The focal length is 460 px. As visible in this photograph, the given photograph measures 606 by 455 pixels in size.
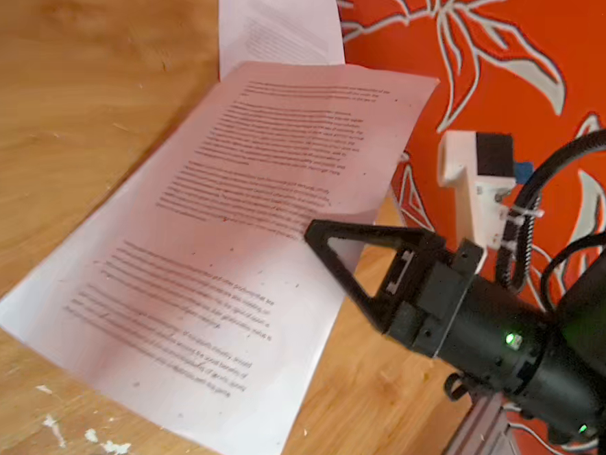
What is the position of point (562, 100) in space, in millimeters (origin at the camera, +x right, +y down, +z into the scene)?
(335, -153, 568)

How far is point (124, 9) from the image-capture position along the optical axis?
43.8 centimetres

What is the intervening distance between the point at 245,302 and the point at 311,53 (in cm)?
41.1

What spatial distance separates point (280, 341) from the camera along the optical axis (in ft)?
0.982

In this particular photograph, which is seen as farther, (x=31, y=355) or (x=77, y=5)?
(x=77, y=5)

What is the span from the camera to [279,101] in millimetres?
441

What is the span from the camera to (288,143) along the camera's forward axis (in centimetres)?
39.8

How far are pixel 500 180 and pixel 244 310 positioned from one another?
196 millimetres

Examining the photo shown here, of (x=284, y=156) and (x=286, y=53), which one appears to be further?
(x=286, y=53)

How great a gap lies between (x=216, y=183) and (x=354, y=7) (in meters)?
0.471

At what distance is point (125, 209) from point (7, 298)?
0.338 ft

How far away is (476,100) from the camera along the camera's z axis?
2.091 ft

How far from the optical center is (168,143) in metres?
0.432

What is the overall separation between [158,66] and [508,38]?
1.460ft

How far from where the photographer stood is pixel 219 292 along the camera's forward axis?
32.5 cm

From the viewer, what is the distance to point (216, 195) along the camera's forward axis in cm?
38.2

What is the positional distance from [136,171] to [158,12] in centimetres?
16.7

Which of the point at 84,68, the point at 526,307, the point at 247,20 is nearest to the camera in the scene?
the point at 526,307

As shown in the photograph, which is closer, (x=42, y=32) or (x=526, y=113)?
(x=42, y=32)

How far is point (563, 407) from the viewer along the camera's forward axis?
27.1 cm

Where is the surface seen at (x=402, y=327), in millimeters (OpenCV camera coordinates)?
(64, 58, 286)

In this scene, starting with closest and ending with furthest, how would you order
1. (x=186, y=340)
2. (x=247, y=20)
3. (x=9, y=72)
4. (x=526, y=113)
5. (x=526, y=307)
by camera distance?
(x=526, y=307) < (x=186, y=340) < (x=9, y=72) < (x=247, y=20) < (x=526, y=113)

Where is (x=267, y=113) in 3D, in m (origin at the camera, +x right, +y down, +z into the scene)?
(-0.032, -0.101, 0.434)
